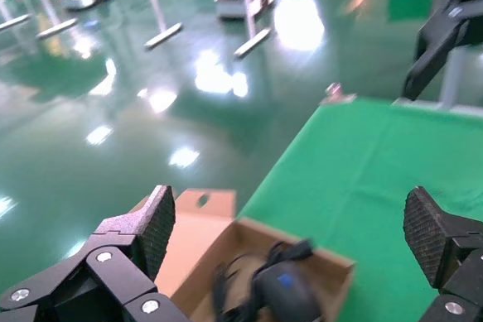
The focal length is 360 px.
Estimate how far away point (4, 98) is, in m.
2.47
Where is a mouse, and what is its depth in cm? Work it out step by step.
Pixel: (285, 290)
Edge pixels: (273, 315), (313, 291)
Span in the image = sqrt((313 - 273)^2 + (315 - 291)^2) = 47 px
Real span ≈ 5.3 cm
Depth = focal length * real span / span in the image = 360 * 5.3 / 47 = 40.6 cm
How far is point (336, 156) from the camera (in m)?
0.68
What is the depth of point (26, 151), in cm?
197.6
